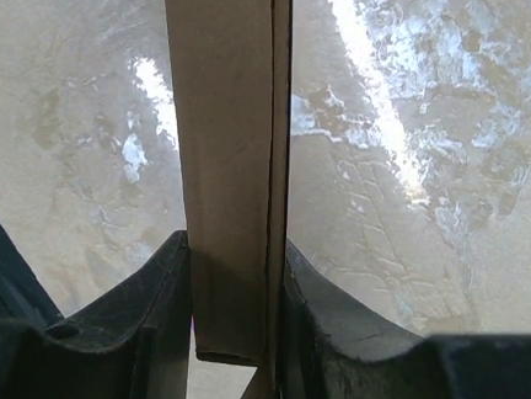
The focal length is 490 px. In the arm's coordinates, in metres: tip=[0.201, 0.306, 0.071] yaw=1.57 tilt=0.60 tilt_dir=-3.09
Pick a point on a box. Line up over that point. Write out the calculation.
Box: at (226, 101)
Where the gripper would land: (231, 240)
Error right in the picture ≈ 0.001 m
Error up in the picture ≈ 0.046 m
Picture right, in the arm's axes = (cos(yaw), sin(yaw)) = (cos(1.57), sin(1.57)) = (0.001, 1.000)
Picture up, in the arm's axes = (-sin(yaw), cos(yaw)) = (-1.000, 0.001)
Move = error right · picture right + error up · picture up = 0.001 · (0.001, 1.000) + 0.046 · (-1.000, 0.001) = (-0.046, 0.001) m
Goal = tip + move = (0.201, 0.306) + (-0.046, 0.001) = (0.155, 0.307) m
Length of the move = √((-0.046)² + 0.001²) = 0.046 m
Lined up before the move (within 0.02 m)? 0.046 ≥ 0.02, so no
